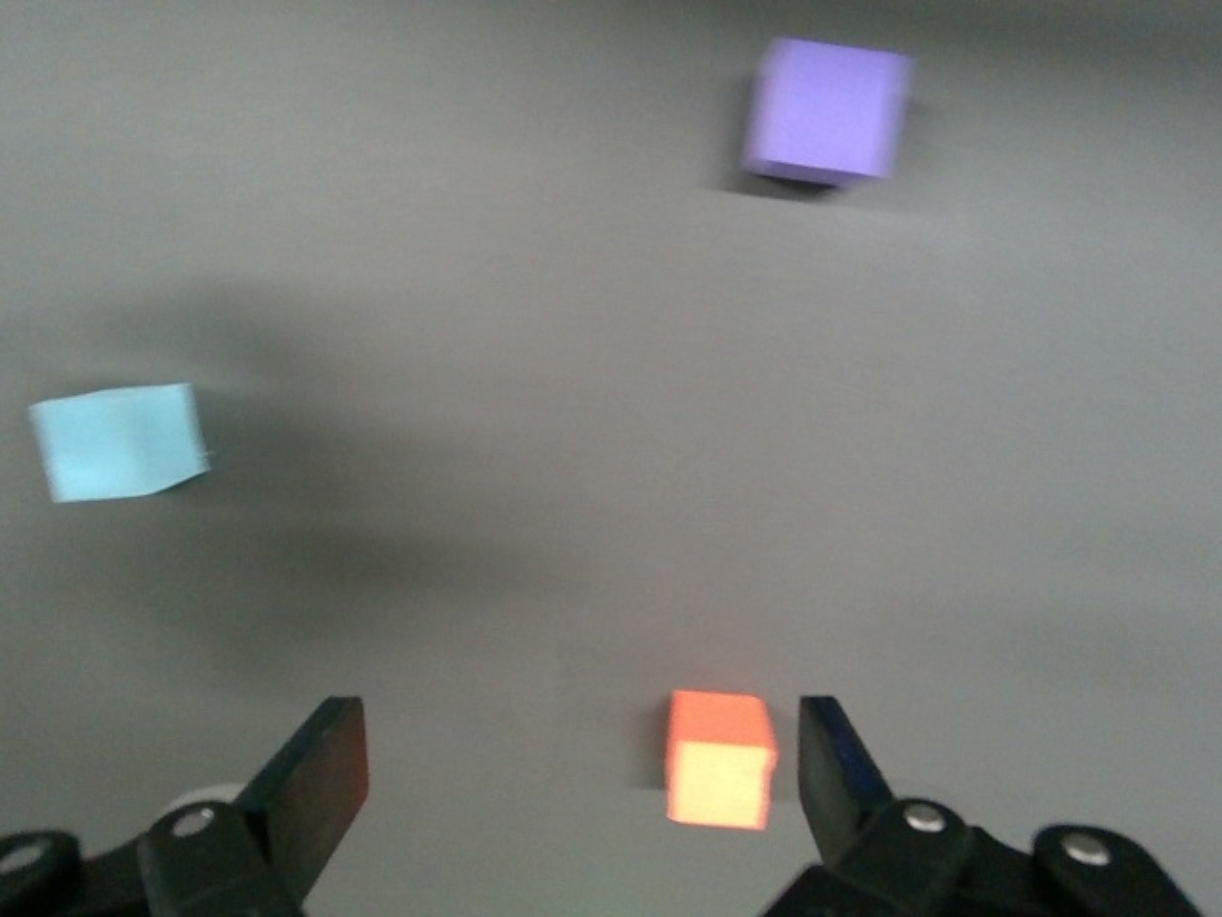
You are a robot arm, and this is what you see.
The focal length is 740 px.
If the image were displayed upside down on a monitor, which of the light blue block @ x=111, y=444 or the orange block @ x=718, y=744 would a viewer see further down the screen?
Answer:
the light blue block
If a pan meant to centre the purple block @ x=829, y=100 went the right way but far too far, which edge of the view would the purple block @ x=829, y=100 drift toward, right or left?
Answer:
left
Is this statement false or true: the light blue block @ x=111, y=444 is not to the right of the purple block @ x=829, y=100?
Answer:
true
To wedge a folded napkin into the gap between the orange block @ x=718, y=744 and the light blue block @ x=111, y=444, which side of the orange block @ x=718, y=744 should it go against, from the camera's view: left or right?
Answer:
left
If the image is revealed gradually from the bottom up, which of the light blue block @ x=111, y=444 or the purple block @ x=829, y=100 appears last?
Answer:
the purple block
